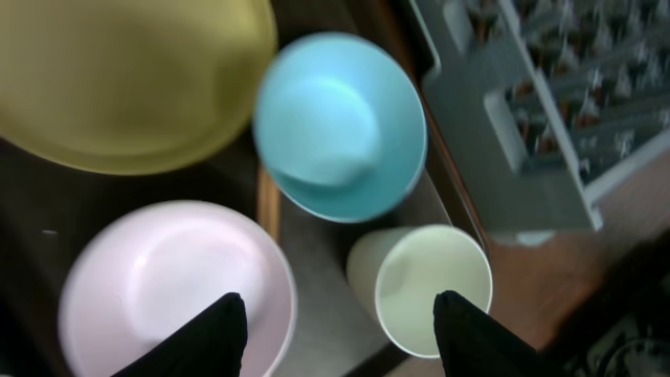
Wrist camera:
| side offset from the fingertips to the yellow plate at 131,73 | left: 139 mm |
| end effector advance needed to reach the yellow plate | 168 mm |
| the white bowl at 182,252 horizontal offset from tool tip | left: 104 mm |
| fingertip plane to the white bowl at 182,252 | 115 mm |
